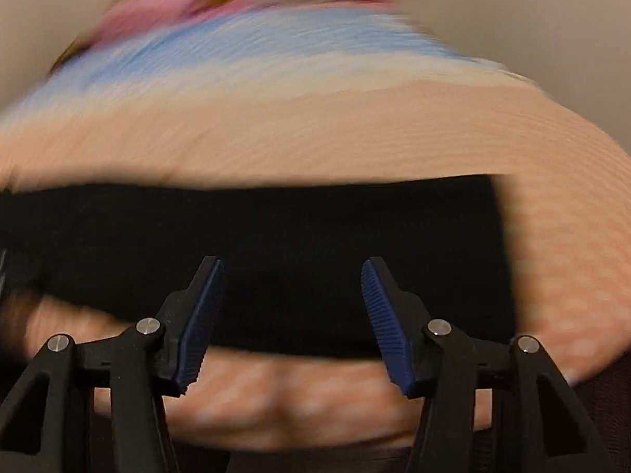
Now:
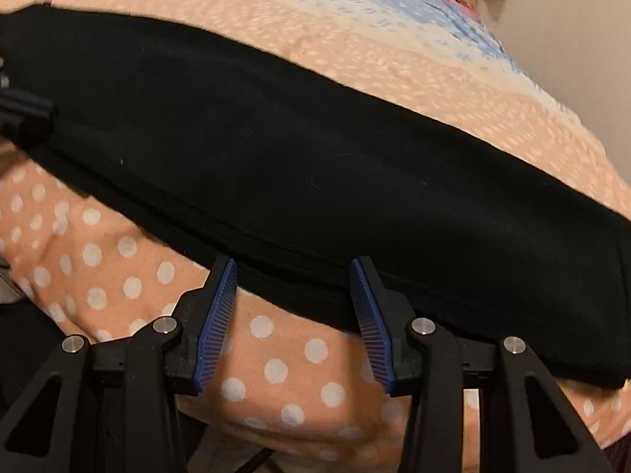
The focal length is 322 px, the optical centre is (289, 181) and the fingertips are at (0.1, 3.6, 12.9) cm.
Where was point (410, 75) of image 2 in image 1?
[289, 127]
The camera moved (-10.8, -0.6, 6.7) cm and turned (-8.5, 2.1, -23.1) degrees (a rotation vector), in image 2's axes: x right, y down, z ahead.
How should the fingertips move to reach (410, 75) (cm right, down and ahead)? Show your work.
In image 1: (289, 127)
Lens distortion: too large to triangulate
Estimated depth ≈ 31.4 cm
Right of the camera ≈ 12.9 cm
Down from the camera ≈ -11.3 cm
Offset = (right, down, depth) - fingertips = (12.9, -11.3, 31.4) - (0.1, 3.6, 12.9) = (12.8, -14.9, 18.5) cm
Between the fingers? no
